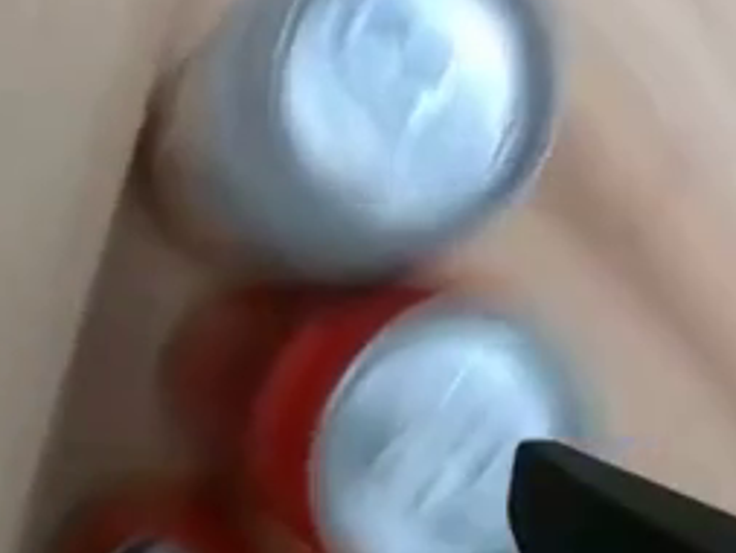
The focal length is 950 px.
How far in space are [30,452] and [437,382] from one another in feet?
0.348

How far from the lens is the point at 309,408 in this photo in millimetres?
172

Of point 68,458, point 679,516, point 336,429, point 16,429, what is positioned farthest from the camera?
point 68,458

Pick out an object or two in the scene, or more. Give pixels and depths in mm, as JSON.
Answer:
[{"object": "silver can", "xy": [370, 91], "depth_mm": 171}, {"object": "red can", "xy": [408, 440], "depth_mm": 172}]

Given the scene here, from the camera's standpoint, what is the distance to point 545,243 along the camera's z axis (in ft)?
1.064

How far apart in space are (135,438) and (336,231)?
12.6cm

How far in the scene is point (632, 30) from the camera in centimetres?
33.7

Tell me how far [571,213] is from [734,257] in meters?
0.063

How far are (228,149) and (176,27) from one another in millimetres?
108

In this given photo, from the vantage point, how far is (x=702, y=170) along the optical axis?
347 mm

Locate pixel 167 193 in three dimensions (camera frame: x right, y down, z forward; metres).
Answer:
(-0.059, -0.024, 0.271)

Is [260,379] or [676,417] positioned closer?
[260,379]

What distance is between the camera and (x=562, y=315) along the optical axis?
327 mm

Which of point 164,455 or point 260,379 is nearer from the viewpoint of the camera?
point 260,379

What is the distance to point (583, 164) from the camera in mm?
330

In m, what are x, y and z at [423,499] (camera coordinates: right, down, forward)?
(0.009, 0.040, 0.172)

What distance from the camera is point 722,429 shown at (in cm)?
35.1

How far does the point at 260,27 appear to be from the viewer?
174 mm
